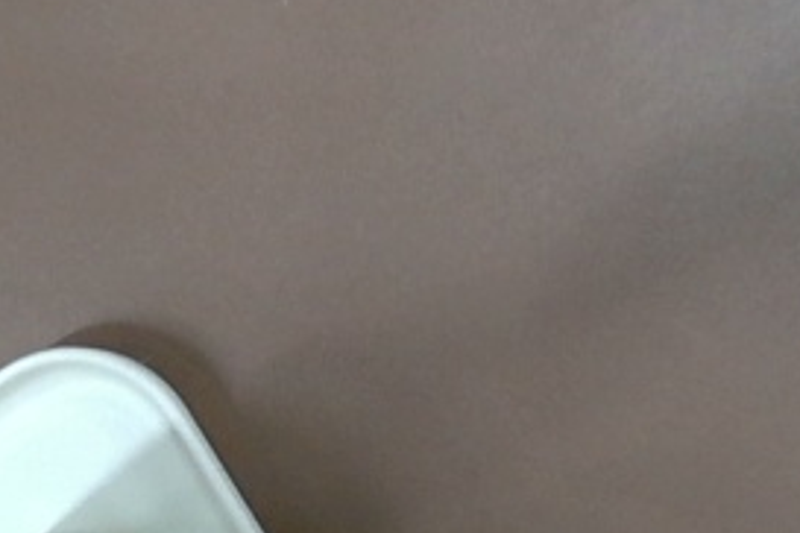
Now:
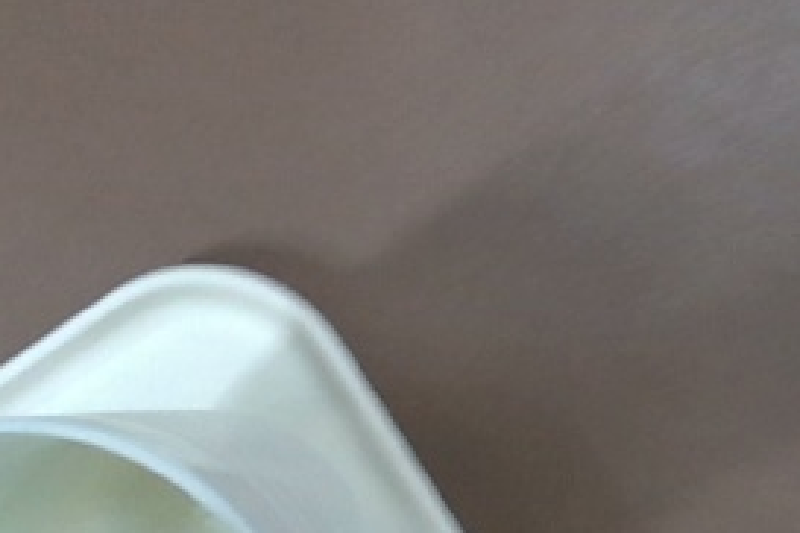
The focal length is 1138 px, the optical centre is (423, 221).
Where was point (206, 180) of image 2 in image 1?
[87, 269]
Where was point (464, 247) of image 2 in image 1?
[291, 329]
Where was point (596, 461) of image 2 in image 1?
[393, 501]
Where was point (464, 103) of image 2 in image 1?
[291, 213]
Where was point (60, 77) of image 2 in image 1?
out of view
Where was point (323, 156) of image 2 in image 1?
[180, 252]
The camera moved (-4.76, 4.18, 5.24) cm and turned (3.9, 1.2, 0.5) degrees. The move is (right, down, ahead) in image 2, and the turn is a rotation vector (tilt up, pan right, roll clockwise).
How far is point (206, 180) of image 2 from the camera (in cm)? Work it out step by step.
Match in image 1: (87, 269)
Lens distortion: small
Corrected for the turn = (87, 269) rotated by (-3.9, -1.2, -0.5) degrees = (60, 351)
Shift in y = 351 - 180 = 171 px
Pixels from centre = 351 - 221 = 130 px
Depth = (focal length * move down - pixels from centre * move ahead) / shift = (1138 * 4.18 - 130 * 5.24) / 171 = (4756.84 - 681.2) / 171 = 4075.64 / 171 = 23.8 cm
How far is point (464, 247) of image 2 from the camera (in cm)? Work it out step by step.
Match in image 1: (291, 329)
Lens distortion: small
Corrected for the turn = (291, 329) rotated by (-3.9, -1.2, -0.5) degrees = (267, 409)
Shift in x = 267 - 464 = -197 px
Pixels from centre = 267 - 423 = -156 px
Depth = (focal length * move right - pixels from centre * move ahead) / shift = (1138 * (-4.76) - (-156) * 5.24) / (-197) = (-5416.88 - (-817.44)) / (-197) = -4599.44 / (-197) = 23.3 cm
